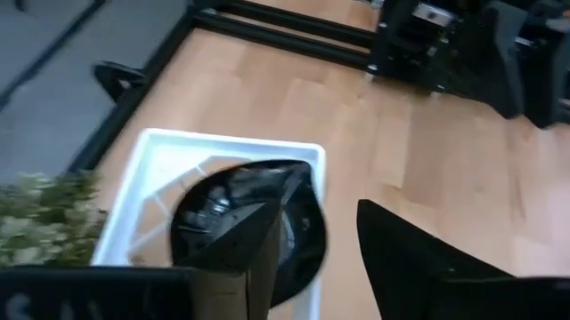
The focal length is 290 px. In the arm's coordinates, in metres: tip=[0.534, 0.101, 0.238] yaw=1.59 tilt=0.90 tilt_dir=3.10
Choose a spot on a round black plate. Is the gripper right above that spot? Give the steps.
Round black plate: pixel (303, 244)
Going straight down, the gripper lands at: (298, 253)
Error right in the picture ≈ 0.003 m
Error up in the picture ≈ 0.006 m
Picture right, in the arm's axes = (cos(yaw), sin(yaw)) = (cos(1.59), sin(1.59)) = (-0.019, 1.000)
Picture up, in the arm's axes = (-sin(yaw), cos(yaw)) = (-1.000, -0.019)
Move = error right · picture right + error up · picture up = 0.003 · (-0.019, 1.000) + 0.006 · (-1.000, -0.019) = (-0.006, 0.003) m
Goal = tip + move = (0.534, 0.101) + (-0.006, 0.003) = (0.528, 0.104) m
Distance to move = √((-0.006)² + 0.003²) = 0.007 m
Lined up (within 0.02 m)? 0.007 < 0.02, so yes
